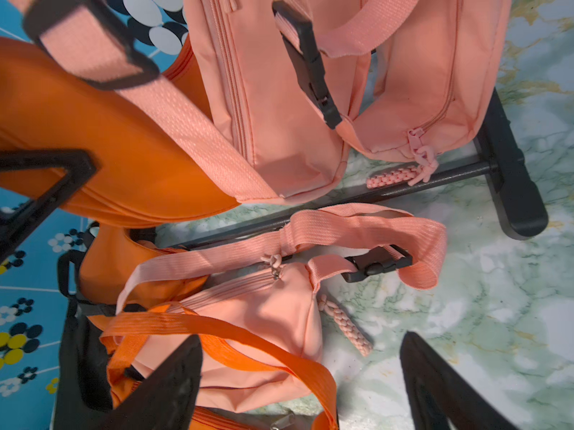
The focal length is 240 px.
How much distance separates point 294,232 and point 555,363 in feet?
0.822

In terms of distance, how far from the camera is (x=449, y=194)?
25.1cm

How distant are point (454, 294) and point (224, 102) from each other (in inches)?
11.00

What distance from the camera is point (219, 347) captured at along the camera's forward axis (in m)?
0.265

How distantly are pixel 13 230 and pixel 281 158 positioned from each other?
196mm

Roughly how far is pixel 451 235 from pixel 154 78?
27.6 centimetres

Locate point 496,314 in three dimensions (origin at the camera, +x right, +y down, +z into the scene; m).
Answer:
(0.193, 0.086, 0.216)

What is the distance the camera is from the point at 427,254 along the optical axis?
0.691 ft

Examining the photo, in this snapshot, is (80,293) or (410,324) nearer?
(410,324)

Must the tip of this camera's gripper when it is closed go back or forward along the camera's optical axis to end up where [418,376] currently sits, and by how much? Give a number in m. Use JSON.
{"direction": "back", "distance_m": 0.019}

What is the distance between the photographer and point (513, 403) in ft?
0.656

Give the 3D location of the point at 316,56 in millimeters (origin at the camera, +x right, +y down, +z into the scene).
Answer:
(15, -76, 121)

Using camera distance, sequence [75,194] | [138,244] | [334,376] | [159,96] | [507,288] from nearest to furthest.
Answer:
[159,96] < [75,194] < [507,288] < [334,376] < [138,244]

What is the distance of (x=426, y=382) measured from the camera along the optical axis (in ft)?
0.235

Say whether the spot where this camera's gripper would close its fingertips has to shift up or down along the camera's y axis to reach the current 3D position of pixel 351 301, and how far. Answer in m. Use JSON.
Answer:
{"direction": "down", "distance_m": 0.045}

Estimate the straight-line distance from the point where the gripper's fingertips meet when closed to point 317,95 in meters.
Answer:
0.120

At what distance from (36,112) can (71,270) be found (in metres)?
0.591

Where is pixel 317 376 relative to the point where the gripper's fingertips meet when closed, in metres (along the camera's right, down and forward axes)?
(0.026, 0.099, 0.142)

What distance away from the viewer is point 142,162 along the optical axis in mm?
203

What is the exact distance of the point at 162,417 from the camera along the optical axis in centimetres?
7.8

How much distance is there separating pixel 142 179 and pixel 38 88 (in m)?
0.079

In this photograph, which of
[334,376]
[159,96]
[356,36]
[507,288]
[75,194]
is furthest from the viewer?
[334,376]

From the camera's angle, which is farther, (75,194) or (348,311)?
(348,311)

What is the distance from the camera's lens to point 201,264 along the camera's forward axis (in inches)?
14.54

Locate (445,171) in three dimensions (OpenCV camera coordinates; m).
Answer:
(0.166, -0.042, 0.246)

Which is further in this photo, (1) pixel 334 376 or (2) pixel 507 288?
(1) pixel 334 376

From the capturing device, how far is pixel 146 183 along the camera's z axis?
21.4 cm
